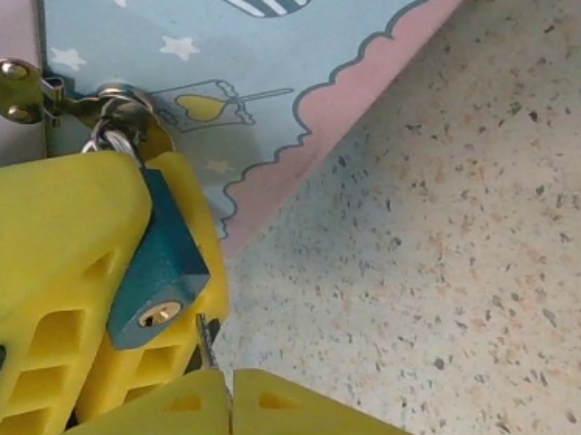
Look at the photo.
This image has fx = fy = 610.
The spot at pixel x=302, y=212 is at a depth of 24.5 cm.
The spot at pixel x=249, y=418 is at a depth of 7.6 cm.
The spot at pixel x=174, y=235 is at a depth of 10.5 cm.
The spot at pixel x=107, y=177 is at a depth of 10.3 cm.
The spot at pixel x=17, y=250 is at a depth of 9.5 cm.
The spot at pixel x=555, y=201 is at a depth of 13.8 cm.
